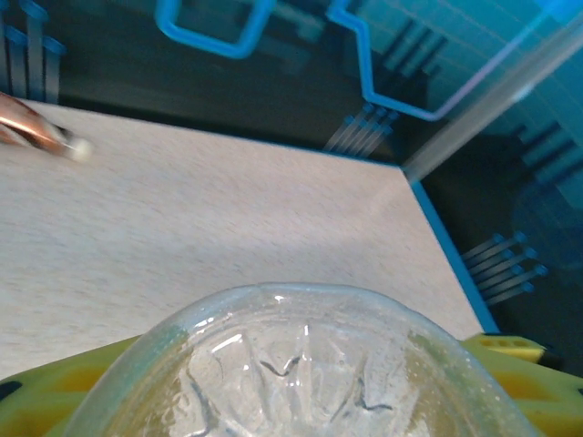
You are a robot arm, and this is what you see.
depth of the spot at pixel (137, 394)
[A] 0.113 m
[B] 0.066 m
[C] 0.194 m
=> [B]
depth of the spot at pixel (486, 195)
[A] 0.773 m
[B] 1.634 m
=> [A]
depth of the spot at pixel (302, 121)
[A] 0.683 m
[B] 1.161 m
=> [A]
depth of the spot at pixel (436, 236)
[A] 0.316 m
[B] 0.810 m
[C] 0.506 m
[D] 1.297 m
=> [B]
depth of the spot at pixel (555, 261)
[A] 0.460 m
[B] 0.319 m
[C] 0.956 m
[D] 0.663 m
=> [D]
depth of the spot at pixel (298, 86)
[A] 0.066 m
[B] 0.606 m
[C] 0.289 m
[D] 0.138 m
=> [B]
